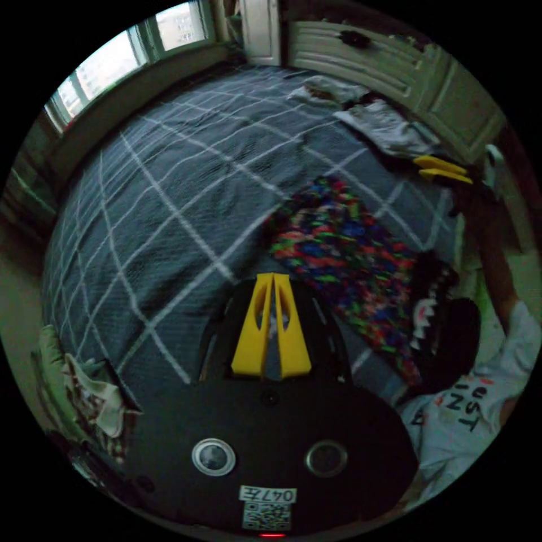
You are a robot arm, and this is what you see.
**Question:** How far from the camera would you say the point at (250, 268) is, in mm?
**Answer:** The camera is 283 millimetres from the point at (250, 268).

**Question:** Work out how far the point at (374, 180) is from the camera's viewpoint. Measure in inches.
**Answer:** I'd estimate 13.2 inches.

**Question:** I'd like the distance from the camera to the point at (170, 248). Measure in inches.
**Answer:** I'd say 11.3 inches.

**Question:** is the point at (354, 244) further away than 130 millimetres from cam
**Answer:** Yes

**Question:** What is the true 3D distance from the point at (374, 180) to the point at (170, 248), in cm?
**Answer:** About 53.5 centimetres, straight-line.

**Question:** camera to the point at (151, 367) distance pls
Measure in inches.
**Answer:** Roughly 9.1 inches.

